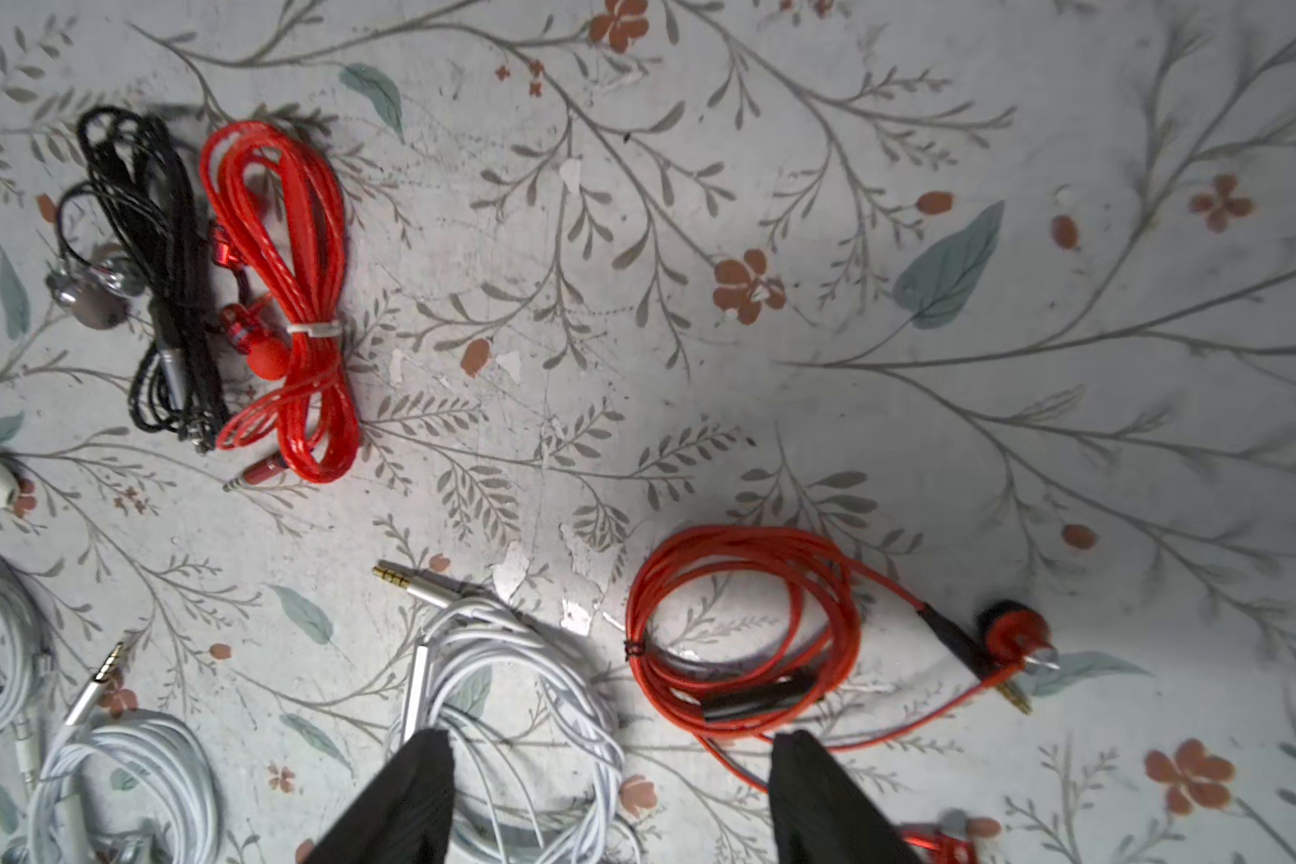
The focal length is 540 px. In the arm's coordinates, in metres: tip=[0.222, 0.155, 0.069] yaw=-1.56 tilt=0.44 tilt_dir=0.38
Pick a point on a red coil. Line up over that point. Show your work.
Red coil: pixel (744, 621)
Where the gripper would land: (653, 634)
Error right in the image: about 0.025 m
Error up in the image: about 0.003 m
Image right, in the arm's axes = (cos(yaw), sin(yaw)) = (cos(-1.56), sin(-1.56)) = (0.011, -1.000)
Image up, in the arm's axes = (-sin(yaw), cos(yaw)) = (1.000, 0.011)
Move = error right * image right + error up * image up = 0.025 * (0.011, -1.000) + 0.003 * (1.000, 0.011) = (0.003, -0.025) m
Target = tip + move = (0.222, 0.155) + (0.003, -0.025) = (0.225, 0.130) m
Distance to move = sqrt(0.003^2 + (-0.025)^2) = 0.025 m
Already lined up (within 0.02 m)? 0.025 >= 0.02, so no
